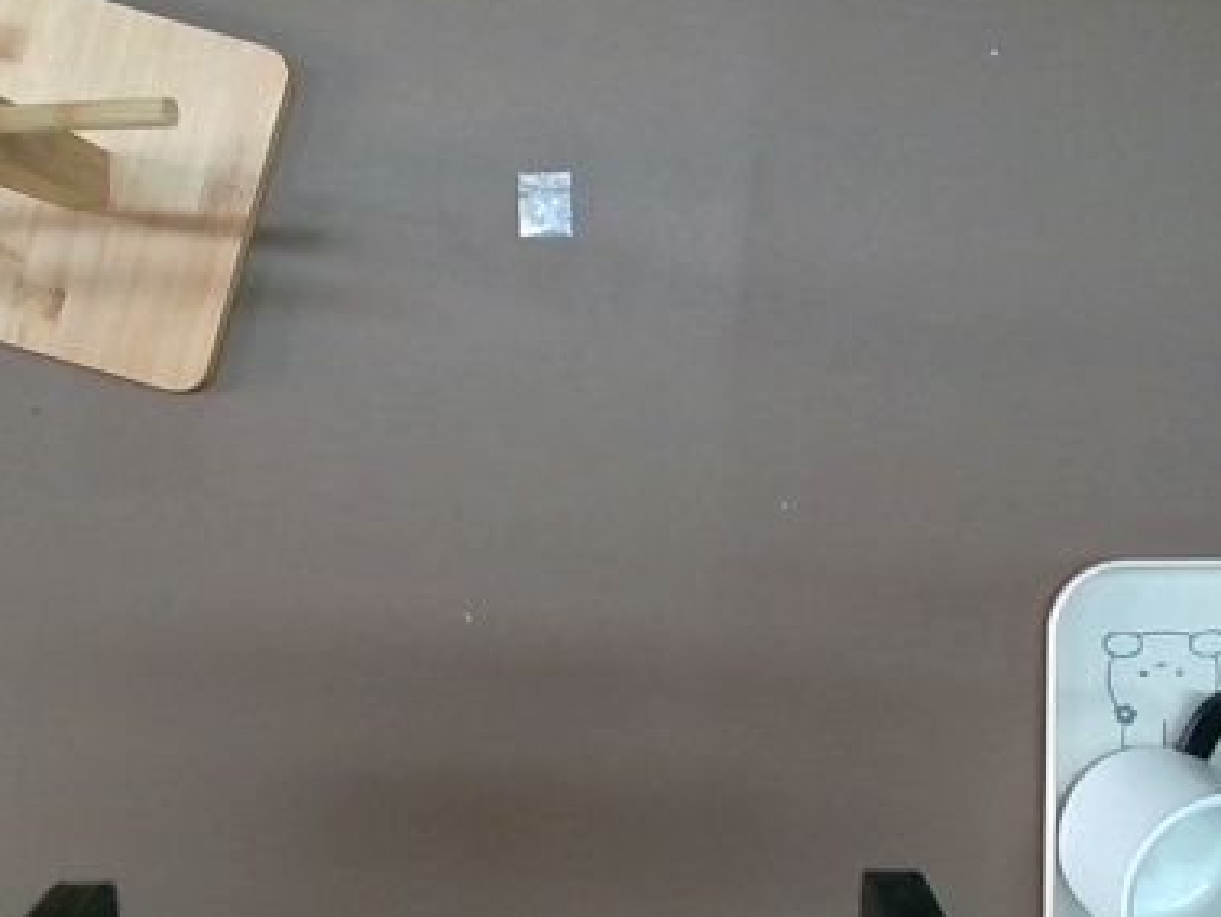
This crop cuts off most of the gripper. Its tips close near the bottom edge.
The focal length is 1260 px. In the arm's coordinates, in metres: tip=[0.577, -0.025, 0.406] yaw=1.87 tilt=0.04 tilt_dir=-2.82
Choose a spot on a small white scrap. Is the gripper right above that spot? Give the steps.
Small white scrap: at (542, 189)
Where the gripper would land: (558, 524)
Offset right in the image ≈ -0.003 m
Offset up in the image ≈ 0.152 m
Image right, in the arm's axes = (cos(yaw), sin(yaw)) = (cos(1.87), sin(1.87)) = (-0.295, 0.956)
Image up, in the arm's axes = (-sin(yaw), cos(yaw)) = (-0.956, -0.295)
Move = offset right × image right + offset up × image up = -0.003 × (-0.295, 0.956) + 0.152 × (-0.956, -0.295) = (-0.144, -0.048) m
New position = tip + move = (0.577, -0.025) + (-0.144, -0.048) = (0.433, -0.073) m
Length of the move = √((-0.144)² + (-0.048)²) = 0.152 m
Lined up (within 0.02 m)? 0.152 ≥ 0.02, so no
